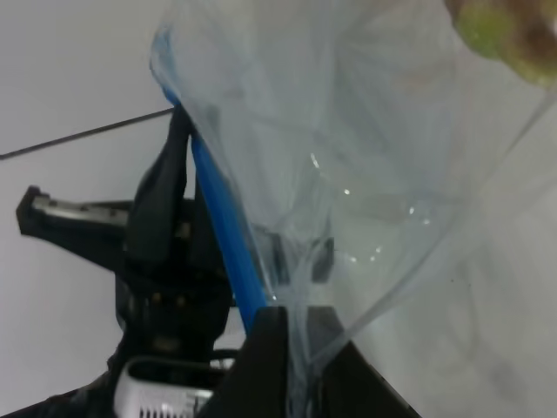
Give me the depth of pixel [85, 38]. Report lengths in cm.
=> Roughly 58.5 centimetres.
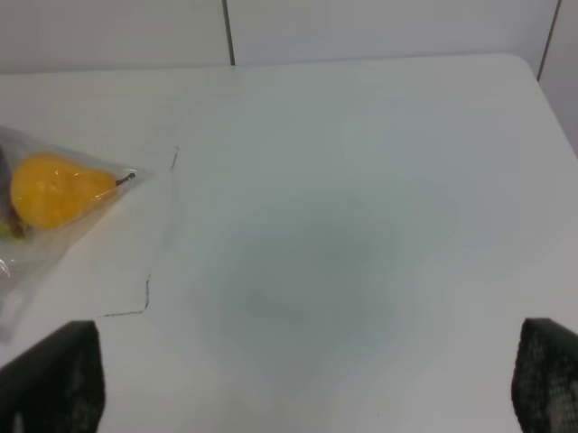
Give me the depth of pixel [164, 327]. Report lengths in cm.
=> Roughly 44.0 centimetres.
